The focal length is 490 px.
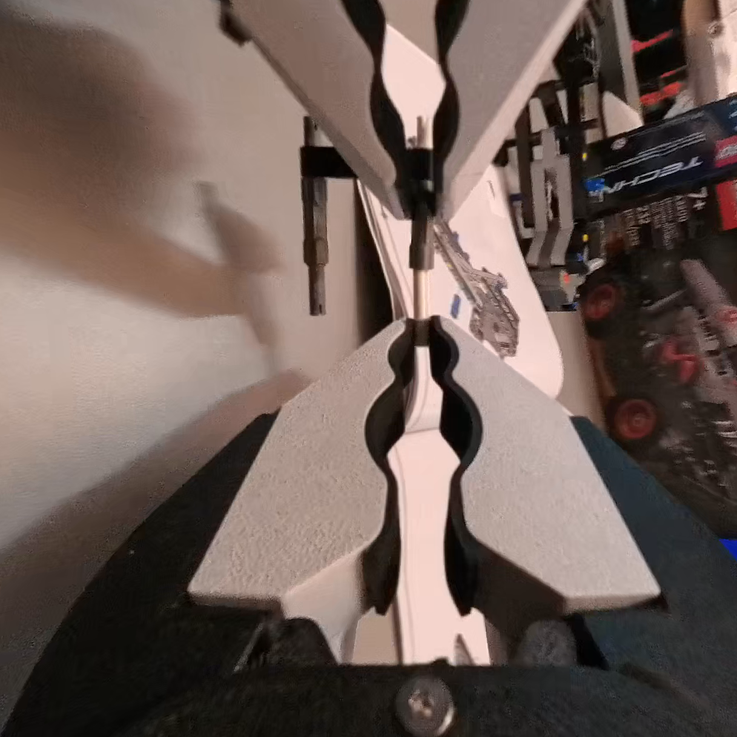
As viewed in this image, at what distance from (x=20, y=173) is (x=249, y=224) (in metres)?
0.060

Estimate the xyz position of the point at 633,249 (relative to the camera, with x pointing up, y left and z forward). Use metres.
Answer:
(0.087, -0.193, 0.332)

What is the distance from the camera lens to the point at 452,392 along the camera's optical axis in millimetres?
100

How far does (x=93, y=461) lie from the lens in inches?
5.08

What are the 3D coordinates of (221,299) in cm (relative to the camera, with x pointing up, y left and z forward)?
(2.2, 4.4, 15.7)

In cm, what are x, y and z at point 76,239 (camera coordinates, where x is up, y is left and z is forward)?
(3.3, 7.2, 13.2)

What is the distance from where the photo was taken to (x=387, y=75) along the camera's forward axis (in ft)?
0.738

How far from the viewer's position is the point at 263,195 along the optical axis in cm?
17.2

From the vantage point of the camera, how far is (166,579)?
69 millimetres

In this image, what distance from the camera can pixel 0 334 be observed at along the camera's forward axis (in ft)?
0.391

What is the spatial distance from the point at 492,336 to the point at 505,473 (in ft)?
0.500

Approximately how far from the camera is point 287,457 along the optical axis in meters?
0.087

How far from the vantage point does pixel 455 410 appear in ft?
0.332

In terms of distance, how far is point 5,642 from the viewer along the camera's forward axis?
4.49 inches

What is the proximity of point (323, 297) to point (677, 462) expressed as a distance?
0.332 metres

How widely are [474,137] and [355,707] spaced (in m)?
0.100
